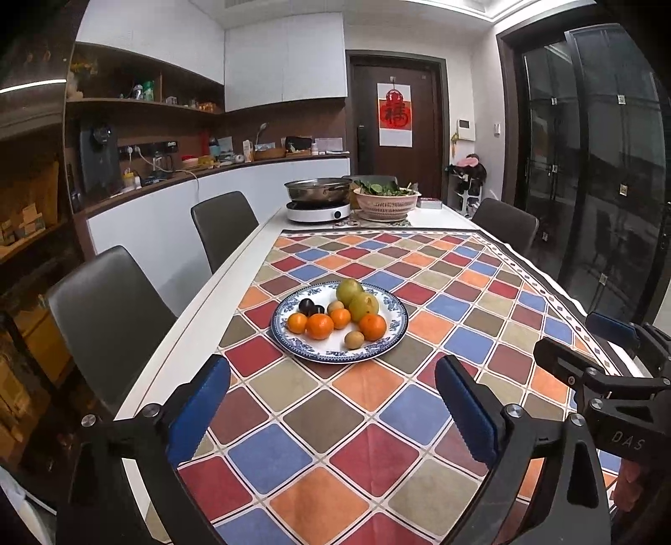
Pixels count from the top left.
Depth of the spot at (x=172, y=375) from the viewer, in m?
about 0.312 m
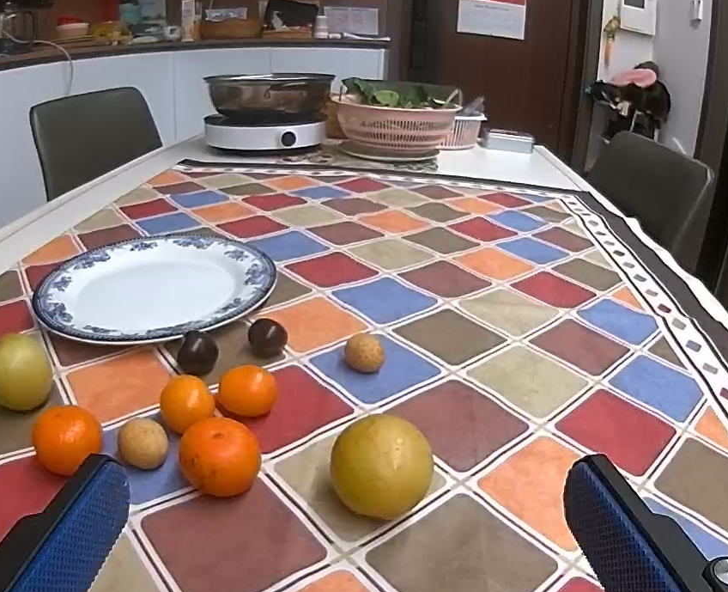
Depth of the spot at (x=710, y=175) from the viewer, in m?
about 0.673 m
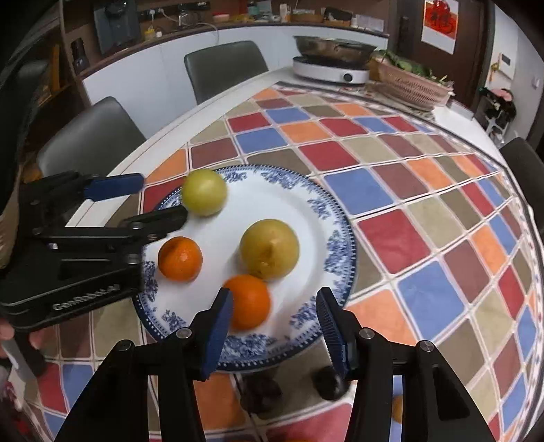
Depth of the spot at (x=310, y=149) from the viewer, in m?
about 0.296 m
